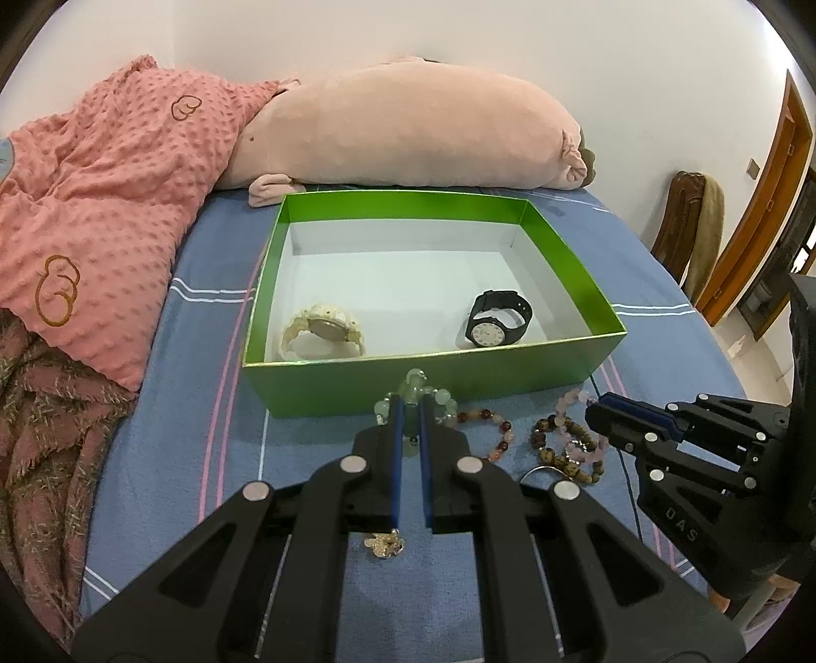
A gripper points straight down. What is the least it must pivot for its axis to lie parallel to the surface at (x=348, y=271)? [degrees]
89
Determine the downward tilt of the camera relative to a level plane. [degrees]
50
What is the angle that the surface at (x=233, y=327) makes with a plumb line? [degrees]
90
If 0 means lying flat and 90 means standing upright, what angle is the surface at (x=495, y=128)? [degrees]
60
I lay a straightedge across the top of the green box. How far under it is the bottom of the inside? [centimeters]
7
